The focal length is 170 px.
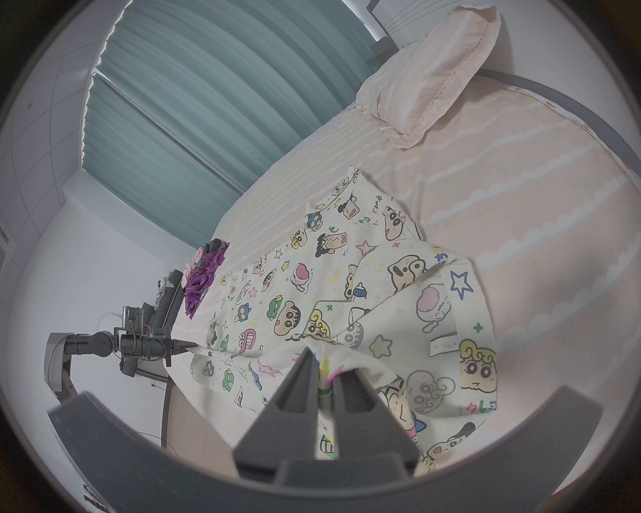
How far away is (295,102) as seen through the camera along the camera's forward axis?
1026mm

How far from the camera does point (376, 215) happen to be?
23.6 centimetres

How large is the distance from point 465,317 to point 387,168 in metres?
0.280

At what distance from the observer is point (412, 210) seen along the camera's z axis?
0.213 meters

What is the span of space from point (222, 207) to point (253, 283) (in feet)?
5.976

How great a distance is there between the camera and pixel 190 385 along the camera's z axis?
38.9 cm

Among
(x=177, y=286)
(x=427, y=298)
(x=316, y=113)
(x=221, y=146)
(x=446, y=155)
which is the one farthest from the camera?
(x=177, y=286)

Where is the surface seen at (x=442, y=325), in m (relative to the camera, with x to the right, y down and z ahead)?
(0.111, 0.062, 0.131)

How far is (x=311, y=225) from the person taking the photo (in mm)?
333

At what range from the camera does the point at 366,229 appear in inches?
9.19

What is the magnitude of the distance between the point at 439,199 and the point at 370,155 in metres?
0.223

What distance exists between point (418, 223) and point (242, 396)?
379mm

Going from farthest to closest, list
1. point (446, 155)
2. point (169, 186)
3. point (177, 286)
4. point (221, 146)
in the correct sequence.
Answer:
point (177, 286) → point (169, 186) → point (221, 146) → point (446, 155)

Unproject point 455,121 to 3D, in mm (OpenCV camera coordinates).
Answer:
(271, -274, 232)

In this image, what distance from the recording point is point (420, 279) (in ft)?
0.528

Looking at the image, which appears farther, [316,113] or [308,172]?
[316,113]

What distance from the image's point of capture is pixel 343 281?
0.229m

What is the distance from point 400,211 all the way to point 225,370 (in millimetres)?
422

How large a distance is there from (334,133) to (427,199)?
24.89 inches

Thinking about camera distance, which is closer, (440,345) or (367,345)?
(440,345)

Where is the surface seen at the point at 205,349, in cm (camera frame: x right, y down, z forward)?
(-28.0, 22.5, 34.1)

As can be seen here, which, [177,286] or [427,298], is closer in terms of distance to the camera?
[427,298]

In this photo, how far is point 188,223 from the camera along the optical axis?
6.502 ft
